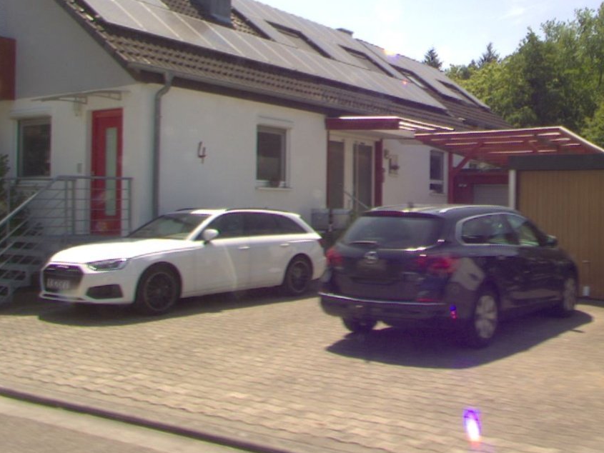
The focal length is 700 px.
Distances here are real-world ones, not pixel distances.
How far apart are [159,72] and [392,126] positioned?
5111 millimetres

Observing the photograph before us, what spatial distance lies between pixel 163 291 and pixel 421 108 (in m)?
12.3

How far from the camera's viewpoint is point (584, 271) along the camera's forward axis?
37.2 ft

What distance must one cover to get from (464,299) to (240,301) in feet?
16.0

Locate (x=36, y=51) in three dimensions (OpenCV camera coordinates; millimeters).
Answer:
(-4966, -3231, 14314)

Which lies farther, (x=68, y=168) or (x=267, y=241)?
(x=68, y=168)

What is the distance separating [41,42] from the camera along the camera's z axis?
14213 millimetres

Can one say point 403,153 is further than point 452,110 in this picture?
No

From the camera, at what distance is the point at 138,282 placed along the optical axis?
9817 millimetres

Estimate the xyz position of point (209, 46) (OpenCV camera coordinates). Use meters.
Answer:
(-1.78, -3.43, 14.24)

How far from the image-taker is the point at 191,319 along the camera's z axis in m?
9.37

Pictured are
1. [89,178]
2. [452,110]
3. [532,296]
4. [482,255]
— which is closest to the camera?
[482,255]

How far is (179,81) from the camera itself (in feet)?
41.5

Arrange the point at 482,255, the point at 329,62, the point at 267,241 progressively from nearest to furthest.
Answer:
the point at 482,255
the point at 267,241
the point at 329,62

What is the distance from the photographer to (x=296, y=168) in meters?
15.5

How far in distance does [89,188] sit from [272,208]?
11.7 ft

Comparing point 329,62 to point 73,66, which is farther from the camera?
point 329,62

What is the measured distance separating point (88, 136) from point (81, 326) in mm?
5174

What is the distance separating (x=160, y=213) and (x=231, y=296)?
2.03m

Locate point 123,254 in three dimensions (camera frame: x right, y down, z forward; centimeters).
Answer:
(-229, 34, 980)

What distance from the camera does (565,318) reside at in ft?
30.4

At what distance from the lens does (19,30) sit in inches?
577

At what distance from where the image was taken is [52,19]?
13.9 m
